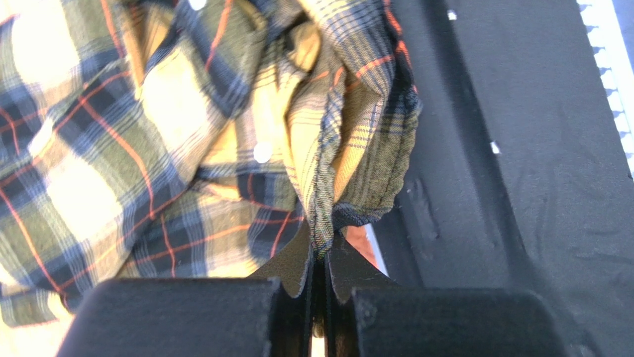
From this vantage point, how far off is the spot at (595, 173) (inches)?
6 in

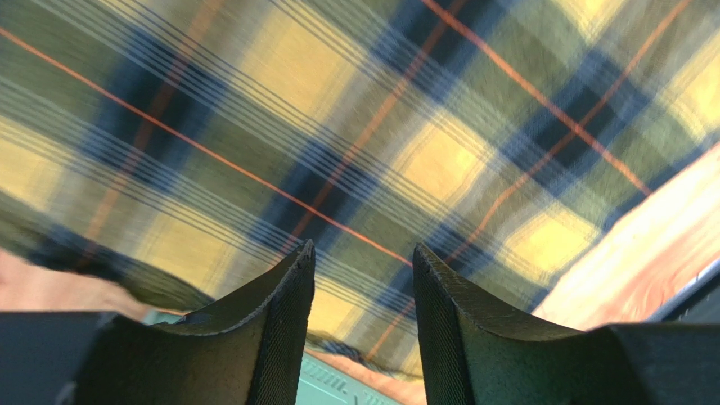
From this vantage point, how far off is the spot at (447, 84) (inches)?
8 in

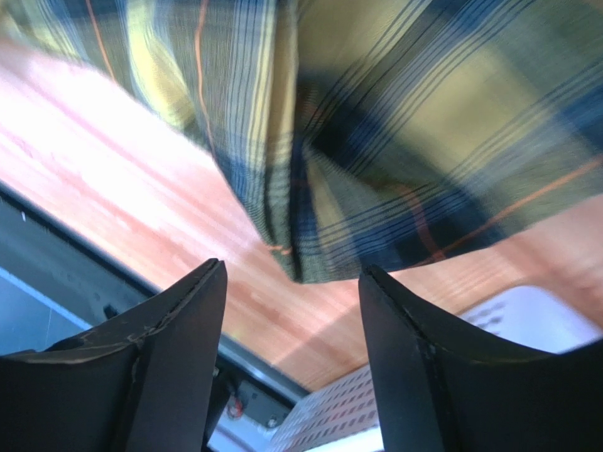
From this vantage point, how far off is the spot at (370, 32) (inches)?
7 in

